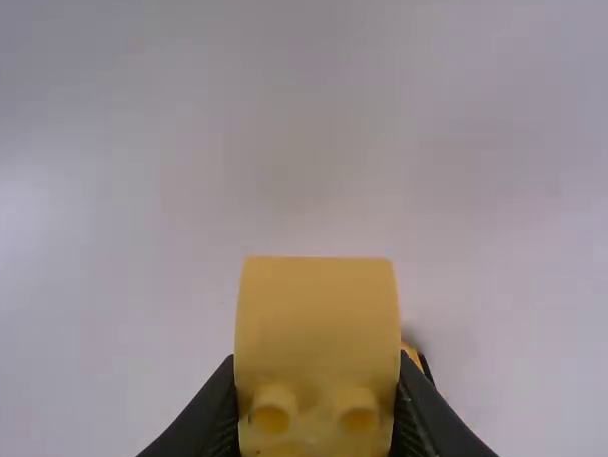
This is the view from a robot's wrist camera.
the spot at pixel [416, 153] depth value (centimetres) = 14.3
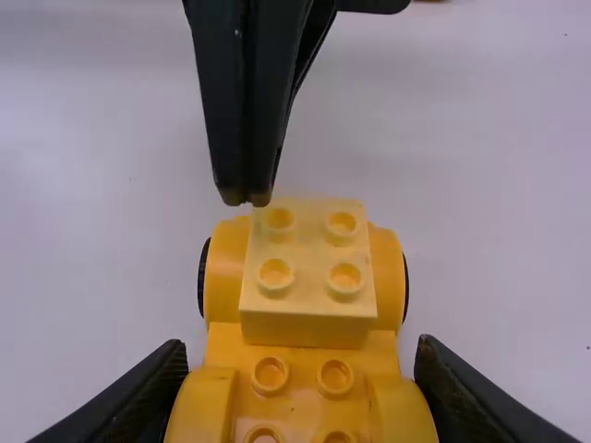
the spot at pixel [283, 148] depth value (centimetres) = 18.2
